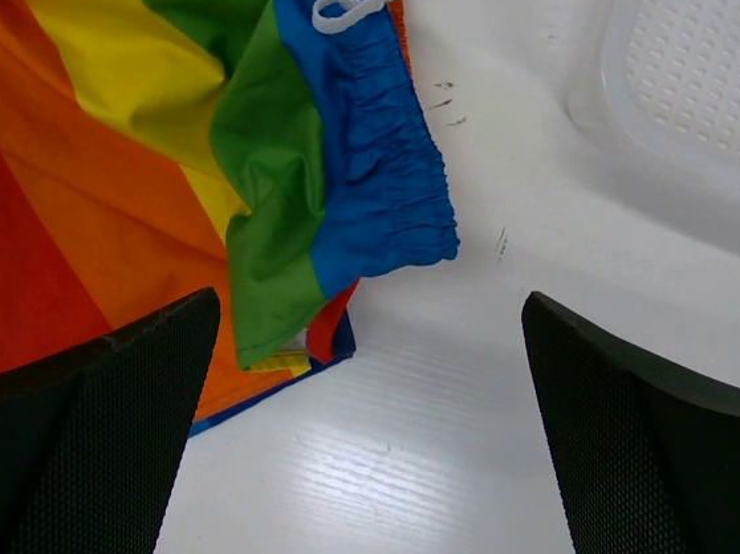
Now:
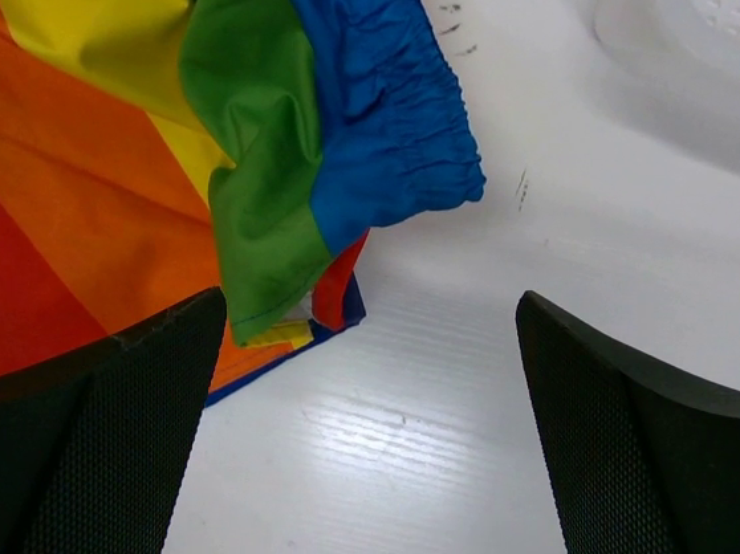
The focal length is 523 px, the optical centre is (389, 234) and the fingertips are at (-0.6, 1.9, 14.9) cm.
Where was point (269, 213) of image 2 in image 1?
[275, 258]
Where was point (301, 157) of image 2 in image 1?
[307, 211]
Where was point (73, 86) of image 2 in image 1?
[121, 142]
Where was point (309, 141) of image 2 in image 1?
[315, 197]
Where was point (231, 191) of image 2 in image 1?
[245, 237]
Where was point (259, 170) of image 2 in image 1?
[269, 221]
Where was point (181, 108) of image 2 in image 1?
[209, 162]
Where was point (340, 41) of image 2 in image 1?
[345, 119]
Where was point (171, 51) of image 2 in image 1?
[206, 115]
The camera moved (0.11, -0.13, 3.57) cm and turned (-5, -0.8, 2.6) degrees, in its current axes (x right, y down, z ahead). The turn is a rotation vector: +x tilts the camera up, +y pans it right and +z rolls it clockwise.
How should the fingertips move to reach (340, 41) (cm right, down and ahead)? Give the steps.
Match in image 1: (345, 119)
Lens distortion: small
Corrected for the turn = (345, 119) rotated by (5, 0.8, -2.6) degrees = (345, 72)
Parallax in y = 72 - 41 = 31 px
Pixels from centre = 72 - 234 = -162 px
Depth = (focal length * move down - pixels from centre * move ahead) / parallax = (523 * (-0.13) - (-162) * 3.57) / 31 = (-67.99 - (-578.34)) / 31 = 510.35 / 31 = 16.5 cm
Right of the camera = (x - centre x) * depth / focal length = (340 - 389) * 16.5 / 523 = -1.5 cm
Down from the camera = (y - centre y) * depth / focal length = (41 - 234) * 16.5 / 523 = -6.1 cm
Offset = (right, down, depth) - fingertips = (-1.5, -6.1, 16.5) - (-0.6, 1.9, 14.9) = (-0.9, -8.0, 1.6) cm
Is that point where the fingertips would close? no
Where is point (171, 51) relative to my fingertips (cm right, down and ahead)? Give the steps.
Match in image 1: (206, 115)
Lens distortion: small
Corrected for the turn = (206, 115) rotated by (5, 0.8, -2.6) degrees = (204, 75)
Parallax in x = 204 - 171 = 33 px
Pixels from centre = 204 - 389 = -185 px
Depth = (focal length * move right - pixels from centre * move ahead) / parallax = (523 * 0.11 - (-185) * 3.57) / 33 = (57.53 - (-660.45)) / 33 = 717.98 / 33 = 21.8 cm
Right of the camera: about -9.2 cm
Down from the camera: about -7.8 cm
Offset = (right, down, depth) - fingertips = (-9.2, -7.8, 21.8) - (-0.6, 1.9, 14.9) = (-8.6, -9.7, 6.9) cm
Is that point where the fingertips would close? no
